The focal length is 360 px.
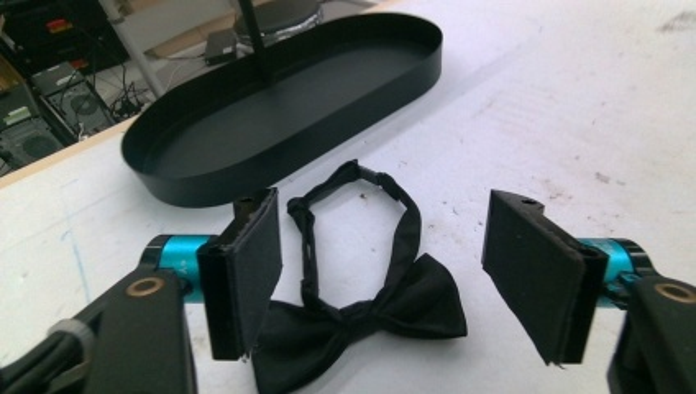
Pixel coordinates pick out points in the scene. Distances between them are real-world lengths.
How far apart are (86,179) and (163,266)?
0.966 ft

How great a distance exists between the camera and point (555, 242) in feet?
0.250

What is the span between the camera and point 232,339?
7.4cm

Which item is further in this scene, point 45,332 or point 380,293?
point 45,332

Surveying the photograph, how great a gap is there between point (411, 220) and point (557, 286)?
5.31 inches

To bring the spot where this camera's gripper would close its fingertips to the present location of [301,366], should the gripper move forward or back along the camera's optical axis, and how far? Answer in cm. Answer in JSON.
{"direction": "forward", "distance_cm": 4.5}

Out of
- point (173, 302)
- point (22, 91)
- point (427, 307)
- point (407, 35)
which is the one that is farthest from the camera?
point (22, 91)

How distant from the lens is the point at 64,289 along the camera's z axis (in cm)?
22.2

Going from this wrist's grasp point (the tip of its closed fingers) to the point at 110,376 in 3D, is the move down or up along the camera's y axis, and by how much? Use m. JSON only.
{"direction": "down", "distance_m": 0.016}

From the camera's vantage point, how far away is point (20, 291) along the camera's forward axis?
0.226 metres

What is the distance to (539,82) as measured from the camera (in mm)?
296

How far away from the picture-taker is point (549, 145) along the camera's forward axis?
242mm

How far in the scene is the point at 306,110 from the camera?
324mm

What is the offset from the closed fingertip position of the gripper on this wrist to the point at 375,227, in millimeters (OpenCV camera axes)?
(7, 11, 103)

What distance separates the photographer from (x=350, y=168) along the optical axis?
250 mm

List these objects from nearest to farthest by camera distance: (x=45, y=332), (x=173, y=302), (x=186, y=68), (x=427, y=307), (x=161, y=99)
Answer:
(x=173, y=302) → (x=427, y=307) → (x=45, y=332) → (x=161, y=99) → (x=186, y=68)

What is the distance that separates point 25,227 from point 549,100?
0.416 m

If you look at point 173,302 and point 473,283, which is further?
point 473,283

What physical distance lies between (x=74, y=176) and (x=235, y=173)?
180 mm

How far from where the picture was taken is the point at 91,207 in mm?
275

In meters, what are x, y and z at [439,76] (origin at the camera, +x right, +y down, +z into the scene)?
(0.082, -0.109, 0.322)

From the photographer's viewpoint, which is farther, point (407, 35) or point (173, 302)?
point (407, 35)

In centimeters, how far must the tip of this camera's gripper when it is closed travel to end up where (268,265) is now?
3.8

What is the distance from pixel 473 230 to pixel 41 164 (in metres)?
0.404

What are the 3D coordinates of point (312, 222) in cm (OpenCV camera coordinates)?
(-2.2, 1.6, 22.4)

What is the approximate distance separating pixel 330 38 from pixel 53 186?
0.300m

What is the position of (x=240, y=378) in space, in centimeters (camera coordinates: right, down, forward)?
(-5.1, 8.6, 16.7)
